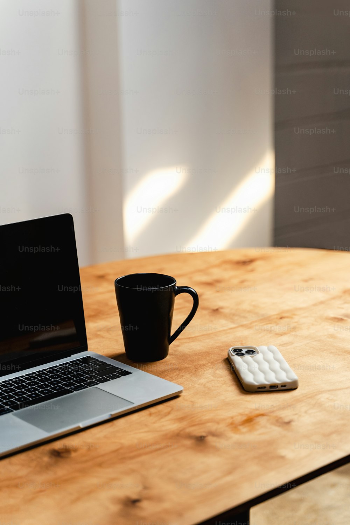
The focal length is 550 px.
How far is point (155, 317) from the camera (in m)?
0.85
